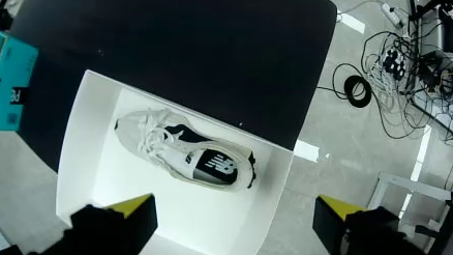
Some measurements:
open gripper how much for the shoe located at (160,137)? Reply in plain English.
Edge to edge, the shoe located at (160,137) spans 89 mm.

